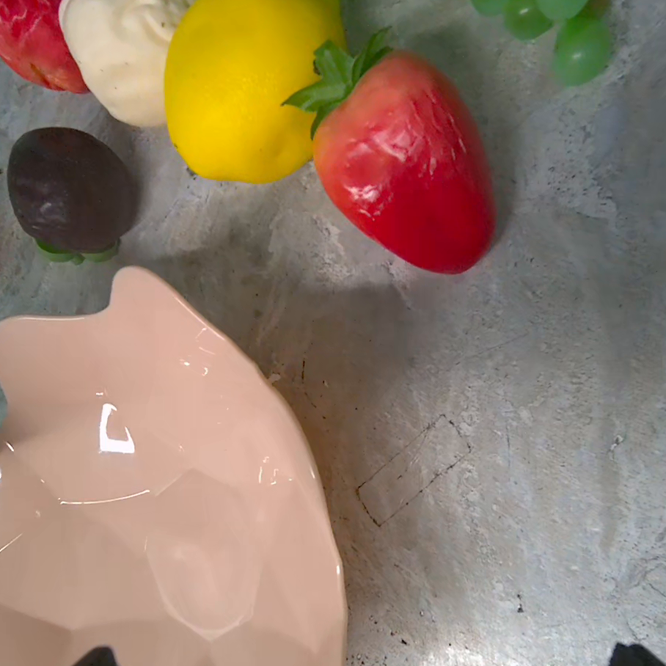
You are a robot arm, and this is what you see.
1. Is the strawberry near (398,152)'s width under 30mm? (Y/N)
N
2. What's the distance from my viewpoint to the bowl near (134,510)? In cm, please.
26.9
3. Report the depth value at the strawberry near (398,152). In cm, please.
16.6
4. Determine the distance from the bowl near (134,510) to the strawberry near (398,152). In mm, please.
218
